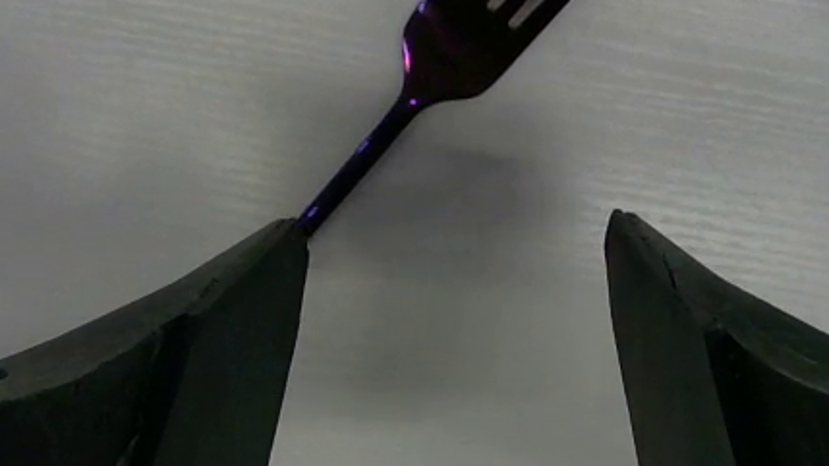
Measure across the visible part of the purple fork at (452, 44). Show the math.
Real size: about 2.3 cm
Opposite edges: (415, 9), (493, 82)
Size in the image = sqrt((493 - 415)^2 + (82 - 9)^2) = 107 px
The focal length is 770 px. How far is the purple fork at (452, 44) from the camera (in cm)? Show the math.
Depth = focal length * real size / size in the image = 770 * 2.3 / 107 = 16.6 cm
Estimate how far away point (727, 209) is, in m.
0.18
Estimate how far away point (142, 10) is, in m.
0.16
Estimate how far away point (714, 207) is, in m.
0.18
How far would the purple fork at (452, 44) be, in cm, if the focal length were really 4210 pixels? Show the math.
Depth = focal length * real size / size in the image = 4210 * 2.3 / 107 = 90.5 cm
